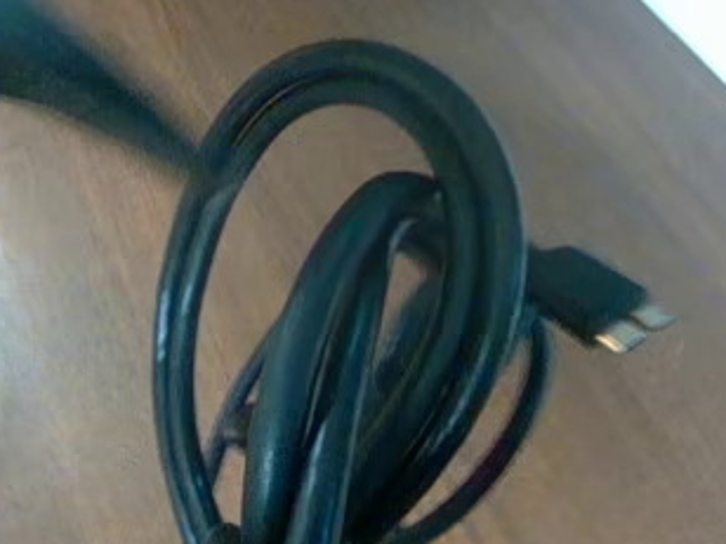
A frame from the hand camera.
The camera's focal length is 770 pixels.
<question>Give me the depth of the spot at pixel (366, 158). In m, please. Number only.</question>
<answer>0.578</answer>
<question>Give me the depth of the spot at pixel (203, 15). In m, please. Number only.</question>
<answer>0.649</answer>
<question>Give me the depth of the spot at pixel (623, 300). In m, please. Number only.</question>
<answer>0.152</answer>
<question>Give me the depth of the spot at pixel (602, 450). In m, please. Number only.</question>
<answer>0.469</answer>
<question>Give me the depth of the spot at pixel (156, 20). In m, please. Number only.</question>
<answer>0.638</answer>
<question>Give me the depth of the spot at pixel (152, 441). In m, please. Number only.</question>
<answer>0.432</answer>
